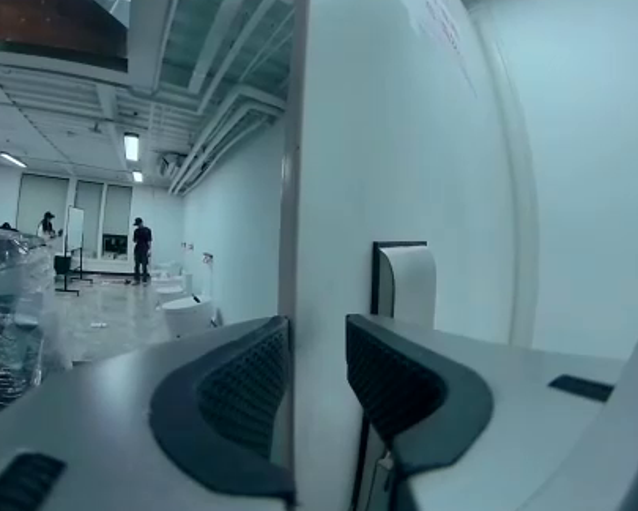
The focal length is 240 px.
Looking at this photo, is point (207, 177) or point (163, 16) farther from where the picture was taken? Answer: Point (207, 177).
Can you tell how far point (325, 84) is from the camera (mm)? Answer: 113 millimetres.
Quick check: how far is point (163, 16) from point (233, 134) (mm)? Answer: 1534 millimetres.
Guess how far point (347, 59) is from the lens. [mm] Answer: 115 millimetres.
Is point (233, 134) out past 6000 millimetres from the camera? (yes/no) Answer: No.
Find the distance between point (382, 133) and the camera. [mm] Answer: 133 millimetres.
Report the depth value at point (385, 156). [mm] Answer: 137 millimetres.
